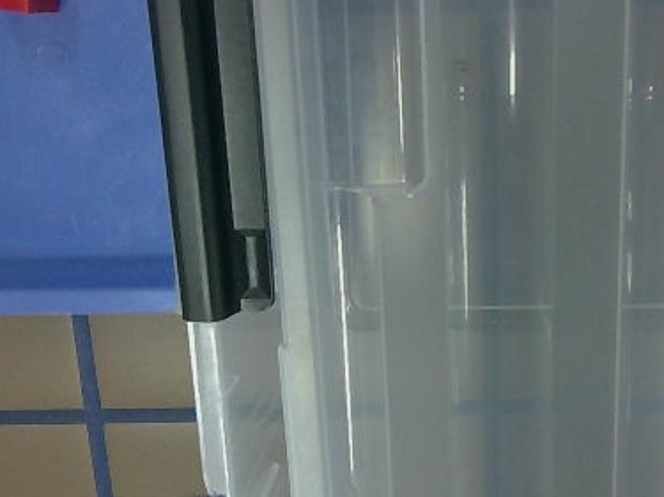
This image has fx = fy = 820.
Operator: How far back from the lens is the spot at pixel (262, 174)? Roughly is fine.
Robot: It's roughly 0.28 m from the lens.
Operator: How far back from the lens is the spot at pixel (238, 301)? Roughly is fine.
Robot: It's roughly 0.29 m from the lens.
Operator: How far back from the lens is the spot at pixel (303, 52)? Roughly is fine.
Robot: It's roughly 0.25 m from the lens.
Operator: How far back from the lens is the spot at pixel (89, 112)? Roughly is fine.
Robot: It's roughly 0.45 m from the lens.
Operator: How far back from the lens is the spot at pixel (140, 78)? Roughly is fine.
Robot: It's roughly 0.44 m from the lens.
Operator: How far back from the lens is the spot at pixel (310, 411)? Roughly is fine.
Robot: It's roughly 0.29 m from the lens.
